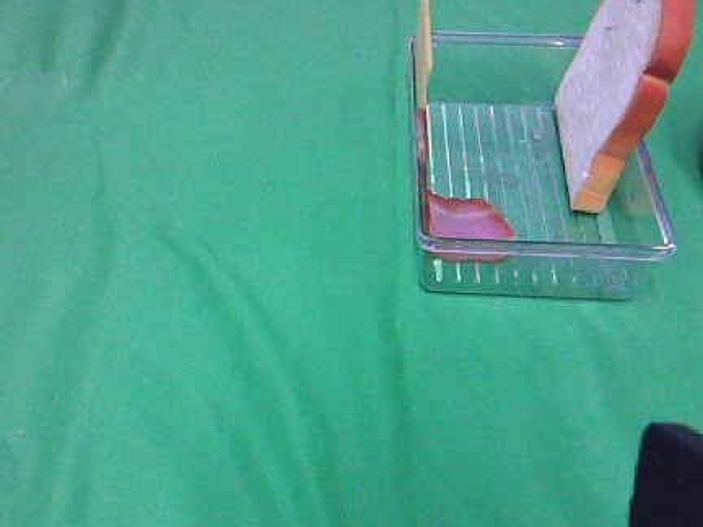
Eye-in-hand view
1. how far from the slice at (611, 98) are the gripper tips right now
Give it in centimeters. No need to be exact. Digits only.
40
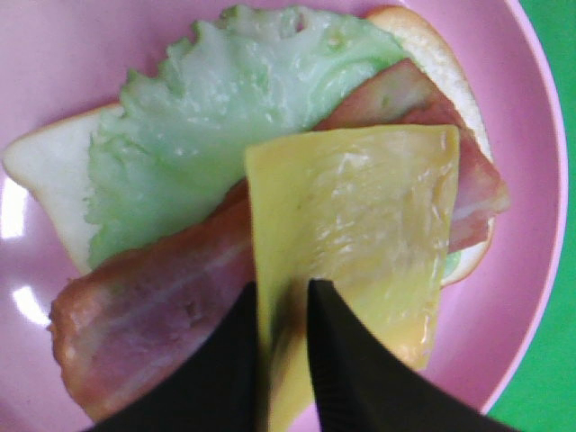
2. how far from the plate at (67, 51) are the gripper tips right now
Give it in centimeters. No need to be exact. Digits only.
10
